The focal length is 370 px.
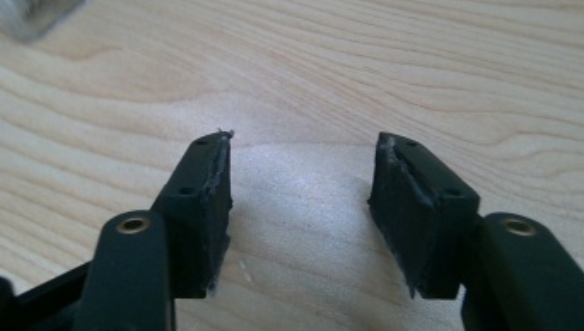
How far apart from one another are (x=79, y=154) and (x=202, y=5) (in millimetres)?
81

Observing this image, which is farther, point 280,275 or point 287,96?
point 287,96

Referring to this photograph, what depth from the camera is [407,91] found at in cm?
13.2

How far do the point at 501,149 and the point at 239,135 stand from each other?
84mm

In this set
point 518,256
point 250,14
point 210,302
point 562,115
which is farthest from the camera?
point 250,14

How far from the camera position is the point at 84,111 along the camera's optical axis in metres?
0.132

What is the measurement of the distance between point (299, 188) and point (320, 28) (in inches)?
2.79

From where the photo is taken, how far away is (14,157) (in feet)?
0.405

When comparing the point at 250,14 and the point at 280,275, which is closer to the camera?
the point at 280,275

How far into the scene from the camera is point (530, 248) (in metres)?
0.063

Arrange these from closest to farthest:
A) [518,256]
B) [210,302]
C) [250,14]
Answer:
[518,256], [210,302], [250,14]

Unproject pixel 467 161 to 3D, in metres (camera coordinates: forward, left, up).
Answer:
(0.118, -0.054, 0.001)

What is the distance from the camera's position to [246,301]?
3.95 inches

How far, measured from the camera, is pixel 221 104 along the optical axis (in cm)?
13.1

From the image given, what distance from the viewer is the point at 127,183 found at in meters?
0.118

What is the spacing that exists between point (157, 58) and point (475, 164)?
0.120m

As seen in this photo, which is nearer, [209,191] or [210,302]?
[209,191]

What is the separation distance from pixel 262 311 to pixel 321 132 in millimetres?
59

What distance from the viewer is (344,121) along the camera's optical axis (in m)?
0.126

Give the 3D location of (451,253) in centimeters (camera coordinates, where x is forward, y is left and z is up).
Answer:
(7.3, -3.0, -1.7)

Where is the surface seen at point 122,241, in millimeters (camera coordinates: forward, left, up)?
(62, 29, -13)

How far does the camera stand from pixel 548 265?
60mm

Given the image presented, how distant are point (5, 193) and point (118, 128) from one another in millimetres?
41
